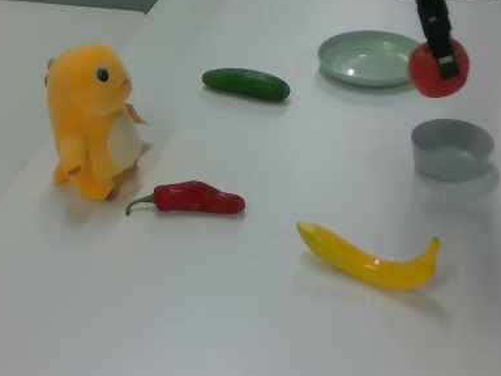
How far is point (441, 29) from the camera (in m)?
1.012
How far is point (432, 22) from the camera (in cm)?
101.0
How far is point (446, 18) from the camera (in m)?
1.043
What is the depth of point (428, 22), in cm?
101.3
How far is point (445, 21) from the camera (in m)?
1.045
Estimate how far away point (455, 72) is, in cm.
106.6
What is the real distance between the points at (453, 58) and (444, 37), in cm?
5.5
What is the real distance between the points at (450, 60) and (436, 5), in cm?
7.9
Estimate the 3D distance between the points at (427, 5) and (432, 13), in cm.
1.4
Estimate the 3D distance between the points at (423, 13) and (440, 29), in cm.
3.5
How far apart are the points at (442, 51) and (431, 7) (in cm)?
5.9
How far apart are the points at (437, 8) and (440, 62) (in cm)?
7.8
